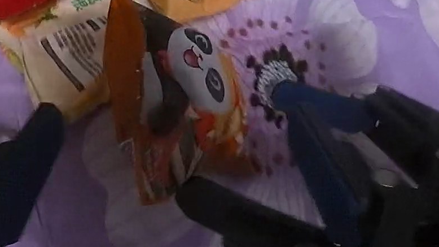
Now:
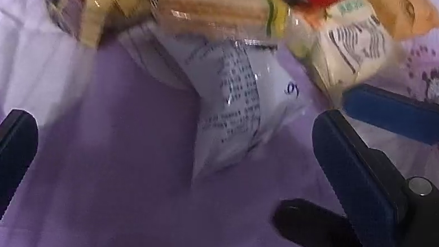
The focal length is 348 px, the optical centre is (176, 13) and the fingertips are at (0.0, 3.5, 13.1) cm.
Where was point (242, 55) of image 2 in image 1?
out of view
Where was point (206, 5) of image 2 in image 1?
out of view
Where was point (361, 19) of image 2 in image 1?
[104, 11]
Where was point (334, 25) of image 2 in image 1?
[51, 28]
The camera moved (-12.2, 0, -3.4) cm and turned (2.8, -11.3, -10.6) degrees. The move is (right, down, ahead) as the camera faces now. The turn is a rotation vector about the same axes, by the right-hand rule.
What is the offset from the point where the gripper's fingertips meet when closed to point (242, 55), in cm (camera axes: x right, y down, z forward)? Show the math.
Match in image 1: out of view, so can't triangulate
Depth ~ 13.4 cm
Right of the camera = (x - centre x) * depth / focal length = (242 - 176) * 13.4 / 348 = 2.5 cm
Down from the camera = (y - centre y) * depth / focal length = (55 - 13) * 13.4 / 348 = 1.6 cm
Offset = (right, down, depth) - fingertips = (2.5, 1.6, 13.4) - (0.0, 3.5, 13.1) = (2.5, -1.9, 0.3) cm
If I closed now, would that point be between the fingertips? maybe
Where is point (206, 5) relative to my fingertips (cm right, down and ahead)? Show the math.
Match in image 1: out of view, so can't triangulate
Depth ~ 12.6 cm
Right of the camera = (x - centre x) * depth / focal length = (206 - 176) * 12.6 / 348 = 1.1 cm
Down from the camera = (y - centre y) * depth / focal length = (5 - 13) * 12.6 / 348 = -0.3 cm
Offset = (right, down, depth) - fingertips = (1.1, -0.3, 12.6) - (0.0, 3.5, 13.1) = (1.1, -3.8, -0.5) cm
If I closed now, would that point be between the fingertips? no
